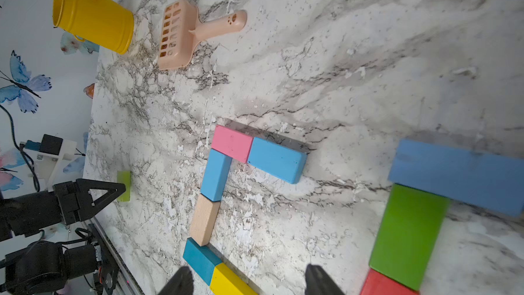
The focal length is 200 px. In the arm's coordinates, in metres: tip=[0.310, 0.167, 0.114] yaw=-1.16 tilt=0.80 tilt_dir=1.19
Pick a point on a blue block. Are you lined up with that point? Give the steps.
Blue block: pixel (460, 180)
Where the gripper would land if it went straight down: (314, 232)
Error right in the image ≈ 0.093 m
Error up in the image ≈ 0.046 m
Image right, in the arm's axes = (cos(yaw), sin(yaw)) = (cos(-1.16), sin(-1.16)) = (0.399, -0.917)
Image up, in the arm's axes = (-sin(yaw), cos(yaw)) = (0.917, 0.399)
Move = error right × image right + error up × image up = 0.093 × (0.399, -0.917) + 0.046 × (0.917, 0.399) = (0.079, -0.067) m
Target = tip + move = (0.310, 0.167) + (0.079, -0.067) = (0.389, 0.100) m
Distance to move = √(0.079² + (-0.067)²) = 0.104 m
Lined up (within 0.02 m)? 0.104 ≥ 0.02, so no
